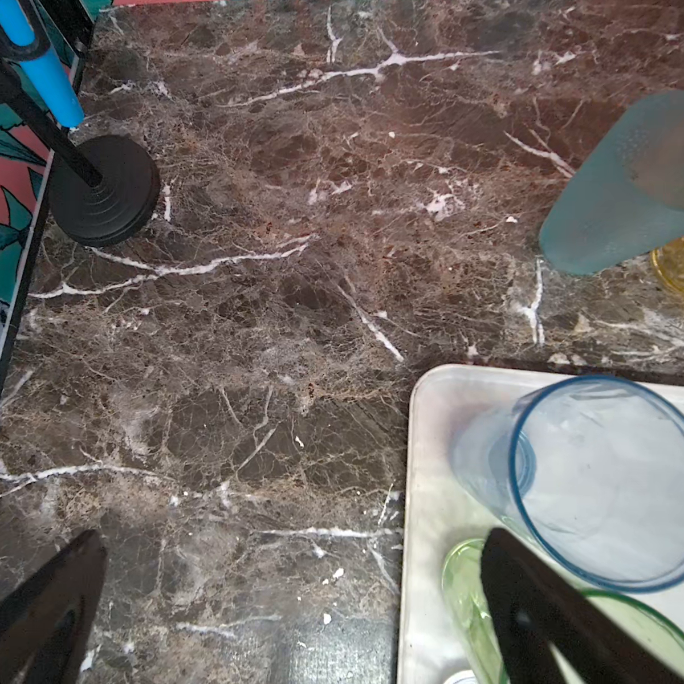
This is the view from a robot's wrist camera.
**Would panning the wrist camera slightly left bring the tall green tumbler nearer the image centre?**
no

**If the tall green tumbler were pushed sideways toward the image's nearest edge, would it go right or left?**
right

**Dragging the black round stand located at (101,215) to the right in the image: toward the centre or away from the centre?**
toward the centre

